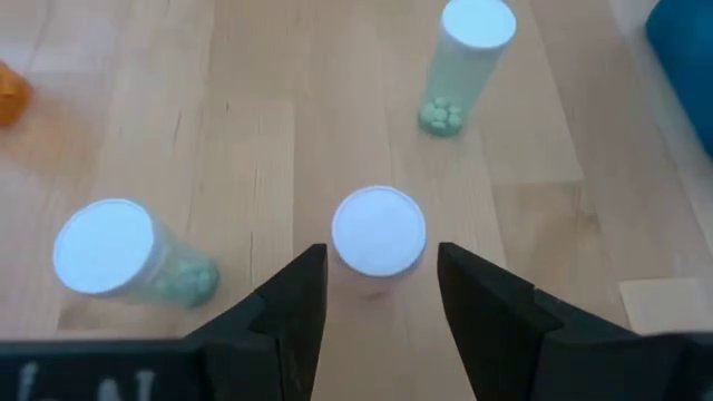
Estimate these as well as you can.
<question>Compute the depth difference, the spot at pixel column 252, row 67 minus the spot at pixel column 26, row 270. Answer in millimetres.</question>
<answer>45 millimeters</answer>
<question>Compute the depth difference, the spot at pixel column 488, row 192 minus the spot at pixel column 137, row 248. Answer in millimetres.</question>
<answer>74 millimeters</answer>
<question>What's the straight distance from the spot at pixel column 116, row 279 over to the spot at pixel column 26, row 270? Answer in millimetres.</question>
<answer>96 millimeters</answer>
<question>What's the depth to the spot at pixel column 111, row 253? Answer in millimetres.</question>
<answer>93 millimeters</answer>
